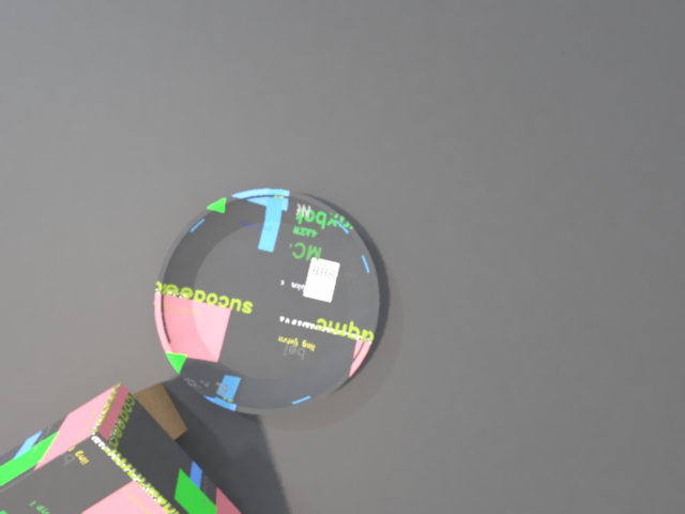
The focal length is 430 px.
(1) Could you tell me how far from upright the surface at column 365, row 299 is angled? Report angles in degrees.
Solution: 50°
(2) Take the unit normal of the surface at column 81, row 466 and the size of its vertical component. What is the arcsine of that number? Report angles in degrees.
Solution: 65°
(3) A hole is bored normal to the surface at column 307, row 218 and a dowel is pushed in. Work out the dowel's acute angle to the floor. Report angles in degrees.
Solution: 53°
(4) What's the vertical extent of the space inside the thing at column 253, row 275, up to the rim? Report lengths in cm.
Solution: 1.3 centimeters
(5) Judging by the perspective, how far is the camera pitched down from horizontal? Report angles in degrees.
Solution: 84°
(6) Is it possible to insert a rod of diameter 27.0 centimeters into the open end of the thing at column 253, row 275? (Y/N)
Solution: N
